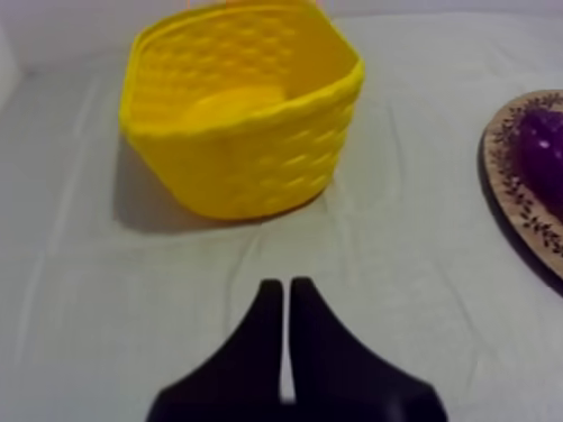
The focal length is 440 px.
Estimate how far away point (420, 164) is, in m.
0.40
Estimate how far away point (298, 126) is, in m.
0.28
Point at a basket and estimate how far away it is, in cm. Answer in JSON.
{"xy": [239, 125], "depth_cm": 27.1}
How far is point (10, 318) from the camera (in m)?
0.32
